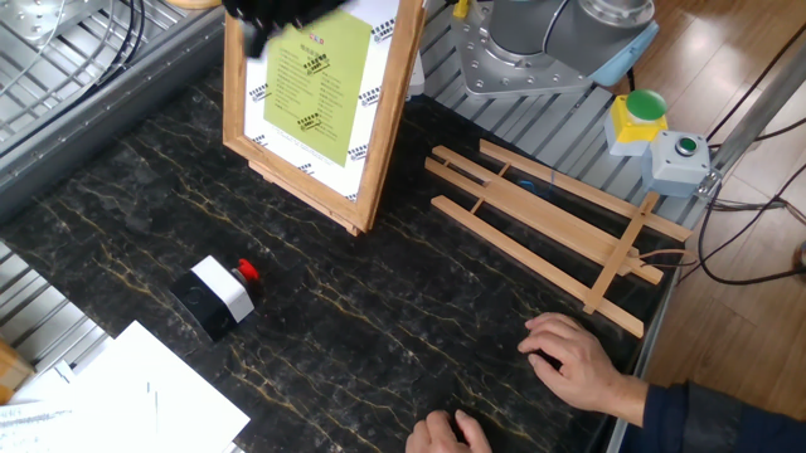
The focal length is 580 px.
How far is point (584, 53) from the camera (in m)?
0.893
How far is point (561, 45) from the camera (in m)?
0.912
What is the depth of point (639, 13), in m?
0.828
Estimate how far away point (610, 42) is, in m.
0.860
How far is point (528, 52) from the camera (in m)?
0.985
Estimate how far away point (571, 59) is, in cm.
91.8
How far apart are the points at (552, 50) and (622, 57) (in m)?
0.115
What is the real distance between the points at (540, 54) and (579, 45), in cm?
11.4
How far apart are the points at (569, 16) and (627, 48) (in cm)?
10.1
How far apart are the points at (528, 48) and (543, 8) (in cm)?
8.4
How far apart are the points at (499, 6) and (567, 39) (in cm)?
12.9
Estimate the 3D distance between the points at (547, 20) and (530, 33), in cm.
3.6
